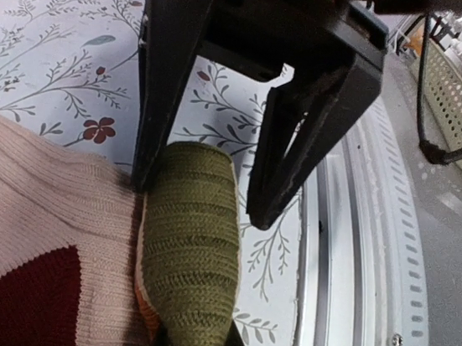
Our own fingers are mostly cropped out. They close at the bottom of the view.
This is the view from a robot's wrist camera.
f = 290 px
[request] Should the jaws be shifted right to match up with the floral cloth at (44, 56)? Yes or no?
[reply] No
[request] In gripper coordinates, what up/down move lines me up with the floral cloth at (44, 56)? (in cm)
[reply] 10 cm up
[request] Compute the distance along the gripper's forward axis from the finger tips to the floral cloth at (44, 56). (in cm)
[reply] 11 cm
